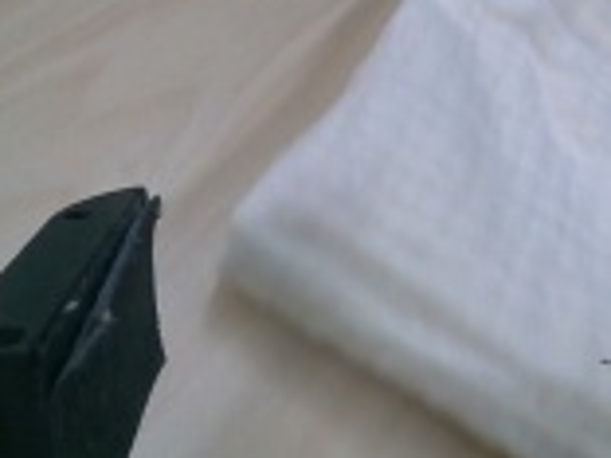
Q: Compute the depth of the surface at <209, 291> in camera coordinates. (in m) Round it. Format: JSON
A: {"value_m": 0.18}
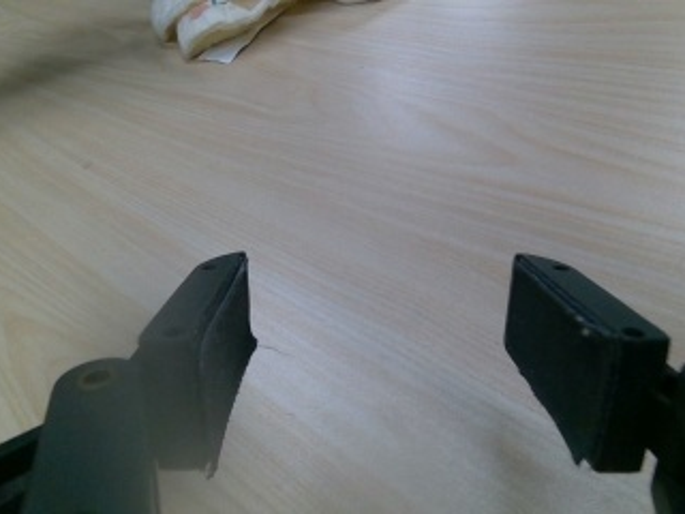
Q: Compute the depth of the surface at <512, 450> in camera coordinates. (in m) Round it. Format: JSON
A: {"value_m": 0.13}
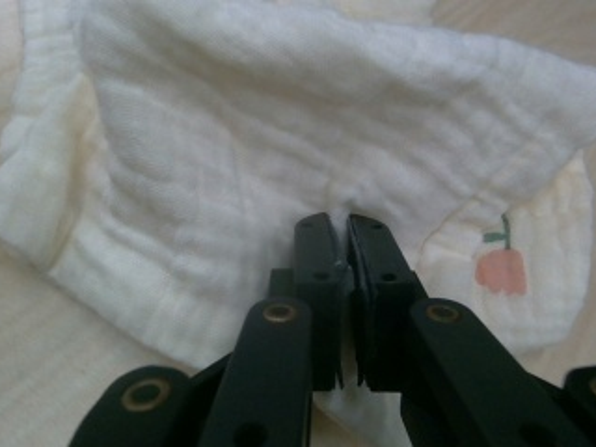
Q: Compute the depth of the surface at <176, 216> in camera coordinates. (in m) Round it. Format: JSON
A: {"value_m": 0.09}
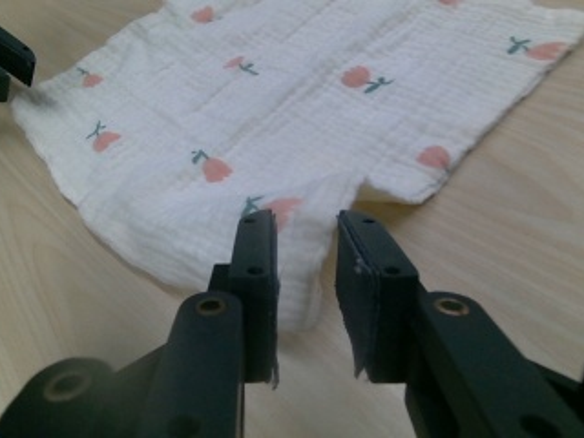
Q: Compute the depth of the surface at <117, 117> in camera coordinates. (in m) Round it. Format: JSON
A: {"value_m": 0.25}
